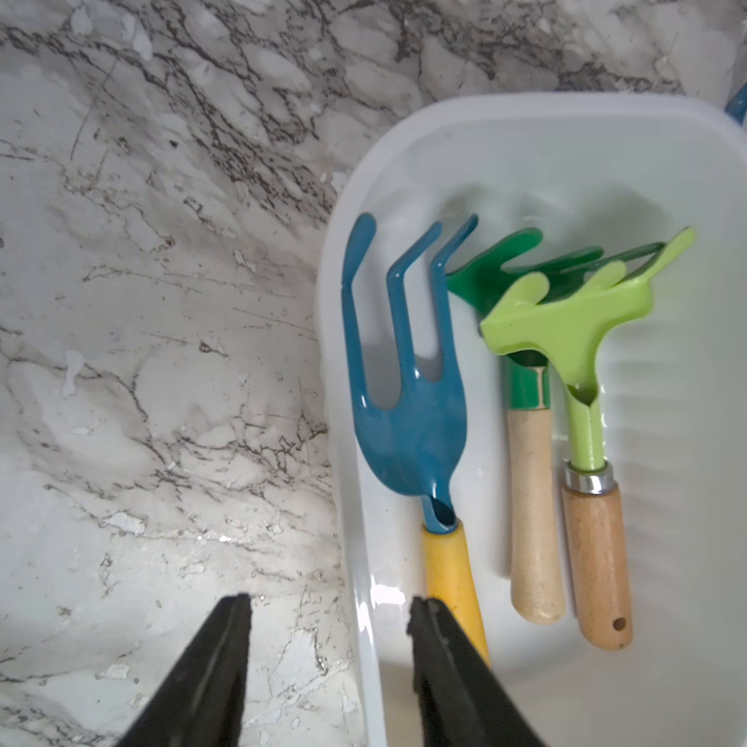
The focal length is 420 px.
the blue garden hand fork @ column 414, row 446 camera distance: 16.1 cm
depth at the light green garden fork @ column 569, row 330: 16.3 cm
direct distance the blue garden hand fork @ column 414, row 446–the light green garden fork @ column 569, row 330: 7.4 cm
